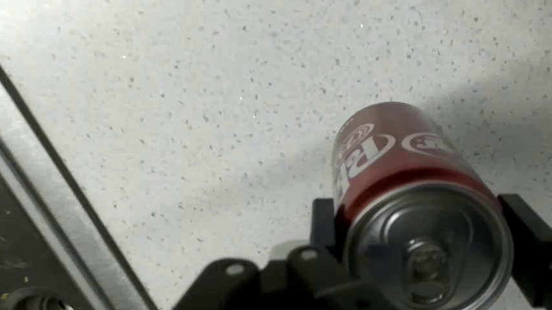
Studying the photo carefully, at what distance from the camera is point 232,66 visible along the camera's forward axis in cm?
30.9

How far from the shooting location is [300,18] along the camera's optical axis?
0.966 feet

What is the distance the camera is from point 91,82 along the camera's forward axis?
0.33 meters

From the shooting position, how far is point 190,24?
0.30 metres

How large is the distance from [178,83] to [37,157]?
116mm

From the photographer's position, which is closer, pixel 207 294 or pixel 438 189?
pixel 207 294

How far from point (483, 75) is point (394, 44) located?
0.06 meters

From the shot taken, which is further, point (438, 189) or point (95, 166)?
point (95, 166)

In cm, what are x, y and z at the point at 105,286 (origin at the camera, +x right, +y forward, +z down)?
(-12.8, 37.2, 10.0)

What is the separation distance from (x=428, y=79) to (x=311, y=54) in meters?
0.08

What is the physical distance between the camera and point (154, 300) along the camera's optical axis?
37.1cm

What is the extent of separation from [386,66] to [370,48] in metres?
0.01

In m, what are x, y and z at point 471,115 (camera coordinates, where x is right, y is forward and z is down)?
(0.128, 0.298, -0.026)

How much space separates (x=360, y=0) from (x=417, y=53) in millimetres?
49

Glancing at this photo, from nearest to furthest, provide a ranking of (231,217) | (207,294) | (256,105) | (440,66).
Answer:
(207,294), (440,66), (256,105), (231,217)

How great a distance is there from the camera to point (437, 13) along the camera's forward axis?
0.926 feet

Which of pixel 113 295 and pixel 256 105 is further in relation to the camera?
pixel 113 295

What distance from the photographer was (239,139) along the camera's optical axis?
32.4 cm

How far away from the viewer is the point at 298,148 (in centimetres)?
32.0

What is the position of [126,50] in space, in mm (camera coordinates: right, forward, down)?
(-94, 315, -66)

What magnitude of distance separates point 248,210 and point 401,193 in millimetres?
211

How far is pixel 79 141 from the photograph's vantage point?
0.34 m

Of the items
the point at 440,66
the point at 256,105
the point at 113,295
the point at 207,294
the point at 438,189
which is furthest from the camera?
the point at 113,295
